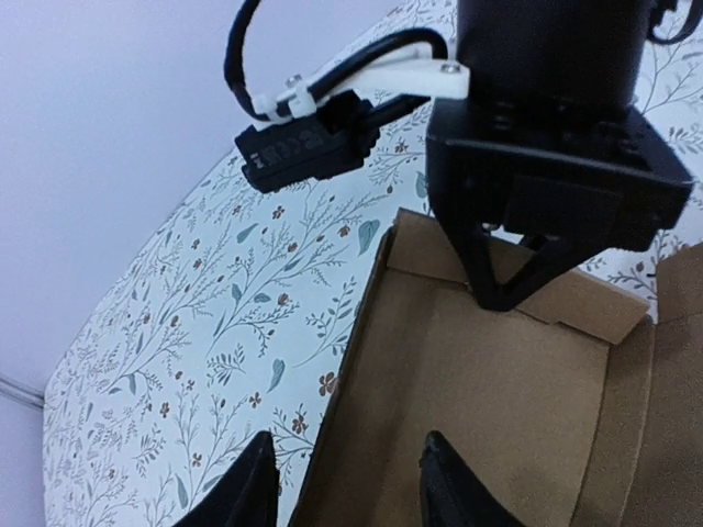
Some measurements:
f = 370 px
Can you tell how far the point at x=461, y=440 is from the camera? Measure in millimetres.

Roughly 130 mm from the viewpoint.

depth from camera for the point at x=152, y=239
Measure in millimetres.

About 549 mm from the camera.

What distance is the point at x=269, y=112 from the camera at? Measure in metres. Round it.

Roughly 0.11 m from the viewpoint.

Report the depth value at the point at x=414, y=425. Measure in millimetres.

Roughly 133 mm from the viewpoint.

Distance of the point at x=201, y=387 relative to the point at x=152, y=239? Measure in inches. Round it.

It comes to 13 in.

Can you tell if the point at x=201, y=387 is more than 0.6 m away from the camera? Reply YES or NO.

NO

